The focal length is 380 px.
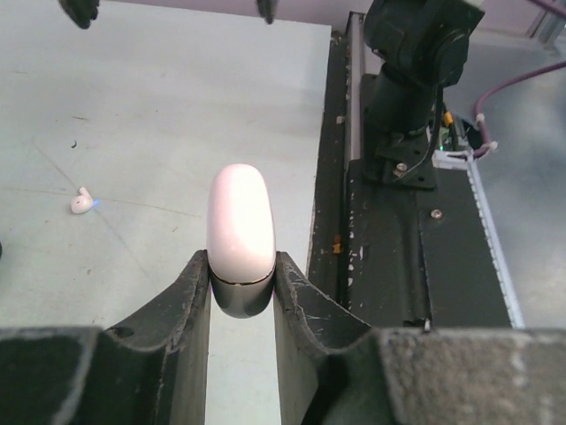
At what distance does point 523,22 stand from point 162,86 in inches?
22.74

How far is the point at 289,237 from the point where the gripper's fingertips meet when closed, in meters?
0.180

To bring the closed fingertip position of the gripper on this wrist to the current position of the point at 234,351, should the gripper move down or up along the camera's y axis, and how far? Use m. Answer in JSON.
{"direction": "down", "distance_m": 0.077}

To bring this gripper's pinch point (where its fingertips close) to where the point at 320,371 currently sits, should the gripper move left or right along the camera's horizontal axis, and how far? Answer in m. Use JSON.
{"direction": "right", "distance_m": 0.020}

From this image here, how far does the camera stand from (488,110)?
0.483 meters

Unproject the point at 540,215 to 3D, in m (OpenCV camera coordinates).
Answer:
(0.238, 0.003, 0.370)

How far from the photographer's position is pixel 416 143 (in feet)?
1.322

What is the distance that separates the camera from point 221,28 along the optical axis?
577mm

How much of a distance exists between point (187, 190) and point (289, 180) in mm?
99

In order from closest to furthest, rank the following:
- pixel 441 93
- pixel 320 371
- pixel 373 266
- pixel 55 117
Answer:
1. pixel 320 371
2. pixel 373 266
3. pixel 441 93
4. pixel 55 117

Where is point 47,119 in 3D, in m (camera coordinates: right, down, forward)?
(-0.261, -0.103, 0.399)

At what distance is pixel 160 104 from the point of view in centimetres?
43.4

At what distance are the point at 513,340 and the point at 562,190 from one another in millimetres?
440

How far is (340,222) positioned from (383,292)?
0.085 meters

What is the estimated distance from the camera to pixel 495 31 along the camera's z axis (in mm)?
643

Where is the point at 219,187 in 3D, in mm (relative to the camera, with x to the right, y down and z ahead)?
(-22, -9, 130)

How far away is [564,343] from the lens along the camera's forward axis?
0.122 ft

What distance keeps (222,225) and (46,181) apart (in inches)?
11.93

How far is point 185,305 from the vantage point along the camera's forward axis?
0.093 m

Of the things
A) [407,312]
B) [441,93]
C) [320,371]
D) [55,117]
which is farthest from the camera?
[55,117]

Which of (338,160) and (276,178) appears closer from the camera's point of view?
(276,178)

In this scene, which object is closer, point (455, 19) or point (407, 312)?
point (407, 312)

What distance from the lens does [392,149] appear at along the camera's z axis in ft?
1.290

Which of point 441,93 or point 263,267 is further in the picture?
point 441,93

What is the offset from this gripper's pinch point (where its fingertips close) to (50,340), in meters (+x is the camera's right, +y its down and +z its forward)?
(-0.007, -0.006, -0.115)

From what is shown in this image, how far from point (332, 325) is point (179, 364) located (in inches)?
1.29

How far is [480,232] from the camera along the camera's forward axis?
13.60 inches
